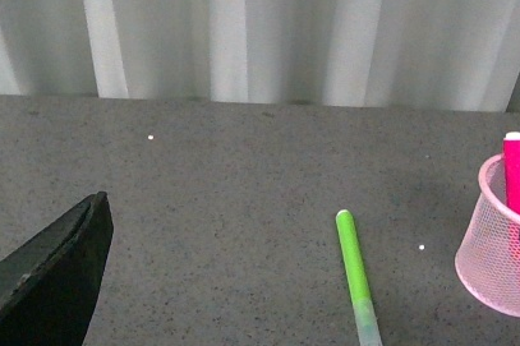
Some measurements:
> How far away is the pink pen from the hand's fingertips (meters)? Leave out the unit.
0.303
